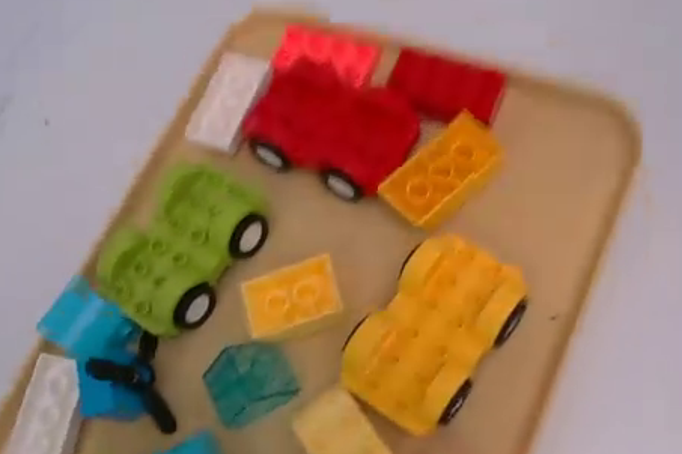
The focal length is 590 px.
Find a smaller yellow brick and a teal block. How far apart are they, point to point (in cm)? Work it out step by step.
Smaller yellow brick: at (336, 432), depth ≈ 28.4 cm
Teal block: at (249, 379), depth ≈ 29.2 cm
Gap across the image ≈ 5.1 cm
Depth gap = 29.2 - 28.4 = 0.8 cm
Total distance = √(gap across the image² + depth gap²) = √(5.1² + 0.8²) = 5.2 cm
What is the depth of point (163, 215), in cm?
32.3
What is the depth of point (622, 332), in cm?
29.3
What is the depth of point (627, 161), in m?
0.315
